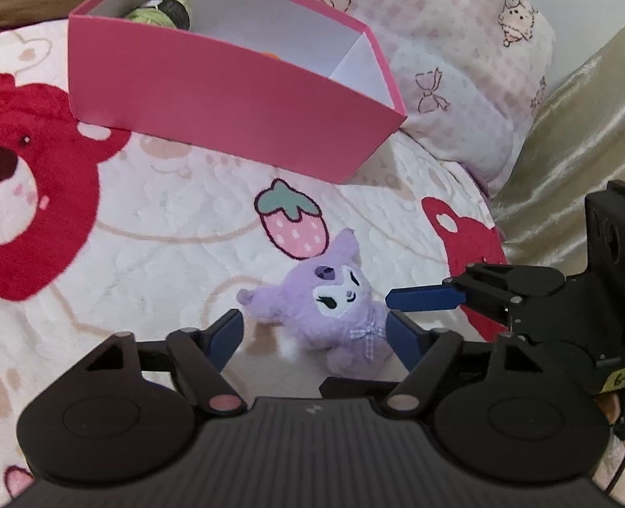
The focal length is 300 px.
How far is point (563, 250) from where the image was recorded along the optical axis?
1.729ft

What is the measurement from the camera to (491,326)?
0.323 meters

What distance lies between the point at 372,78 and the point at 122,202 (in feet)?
0.893

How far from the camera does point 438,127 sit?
41.1 centimetres

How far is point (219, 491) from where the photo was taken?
0.122ft

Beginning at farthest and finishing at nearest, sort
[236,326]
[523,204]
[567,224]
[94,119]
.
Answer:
[523,204] > [567,224] > [94,119] > [236,326]

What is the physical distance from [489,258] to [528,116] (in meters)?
0.300

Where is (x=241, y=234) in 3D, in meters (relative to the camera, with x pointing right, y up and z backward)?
(-0.054, 0.015, -0.228)

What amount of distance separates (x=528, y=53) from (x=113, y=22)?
0.584 meters

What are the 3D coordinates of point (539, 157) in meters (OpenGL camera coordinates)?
(0.617, 0.256, -0.622)

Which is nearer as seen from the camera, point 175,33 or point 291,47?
point 175,33

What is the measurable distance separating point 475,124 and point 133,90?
1.530ft

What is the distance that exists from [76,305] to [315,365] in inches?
6.53

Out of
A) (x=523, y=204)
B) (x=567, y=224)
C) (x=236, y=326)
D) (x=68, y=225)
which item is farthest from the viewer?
(x=523, y=204)

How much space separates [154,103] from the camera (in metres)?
0.196

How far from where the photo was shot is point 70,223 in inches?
6.35

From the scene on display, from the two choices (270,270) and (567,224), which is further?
(567,224)

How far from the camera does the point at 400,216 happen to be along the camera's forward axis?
32.8 centimetres

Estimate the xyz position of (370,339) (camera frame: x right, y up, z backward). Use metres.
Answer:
(0.038, -0.057, -0.193)

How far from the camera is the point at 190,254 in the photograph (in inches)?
7.90

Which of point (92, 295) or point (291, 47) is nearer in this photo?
point (92, 295)

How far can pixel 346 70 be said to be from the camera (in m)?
0.343
